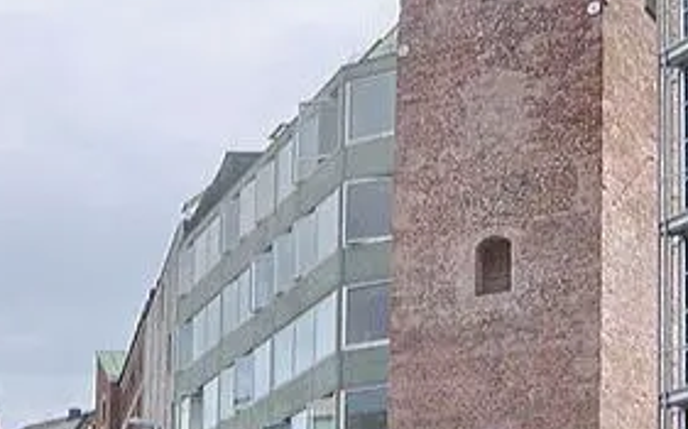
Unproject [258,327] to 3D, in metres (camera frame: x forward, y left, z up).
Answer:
(66.94, 2.20, -2.89)

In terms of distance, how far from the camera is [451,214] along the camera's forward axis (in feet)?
179

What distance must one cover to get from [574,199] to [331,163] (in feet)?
27.6

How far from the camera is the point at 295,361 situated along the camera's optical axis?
62.3 metres

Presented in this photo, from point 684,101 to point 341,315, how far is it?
1498cm

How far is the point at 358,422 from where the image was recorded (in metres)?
57.7

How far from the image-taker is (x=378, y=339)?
57.4 m

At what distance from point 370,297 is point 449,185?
416 cm

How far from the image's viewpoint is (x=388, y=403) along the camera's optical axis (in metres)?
55.7

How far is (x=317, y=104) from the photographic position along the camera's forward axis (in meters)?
61.6

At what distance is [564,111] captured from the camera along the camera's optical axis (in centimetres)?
5353

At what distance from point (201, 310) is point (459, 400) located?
25107 millimetres

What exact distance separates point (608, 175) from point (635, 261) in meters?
2.05

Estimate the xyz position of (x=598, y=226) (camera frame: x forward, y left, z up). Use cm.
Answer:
(5254, -511, -24)

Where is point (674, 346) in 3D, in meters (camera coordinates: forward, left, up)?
(44.22, -5.57, -2.22)

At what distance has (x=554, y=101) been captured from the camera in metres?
53.7

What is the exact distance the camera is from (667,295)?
4503 centimetres

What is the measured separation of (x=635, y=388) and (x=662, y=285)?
8.57 metres
